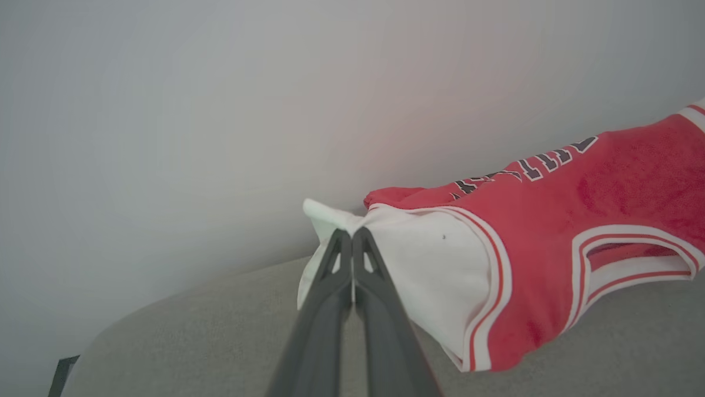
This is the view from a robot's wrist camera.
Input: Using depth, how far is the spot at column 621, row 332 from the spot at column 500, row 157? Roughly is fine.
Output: 9 inches
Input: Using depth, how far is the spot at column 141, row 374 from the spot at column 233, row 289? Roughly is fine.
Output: 4 inches
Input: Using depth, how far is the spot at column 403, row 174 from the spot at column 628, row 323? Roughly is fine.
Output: 10 inches
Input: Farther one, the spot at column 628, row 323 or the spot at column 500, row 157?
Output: the spot at column 500, row 157
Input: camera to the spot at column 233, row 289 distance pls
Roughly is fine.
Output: 12 inches
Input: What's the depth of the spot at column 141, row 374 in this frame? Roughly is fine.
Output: 10 inches
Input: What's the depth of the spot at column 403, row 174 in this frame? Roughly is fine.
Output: 15 inches
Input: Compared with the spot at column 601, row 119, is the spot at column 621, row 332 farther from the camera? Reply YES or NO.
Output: NO
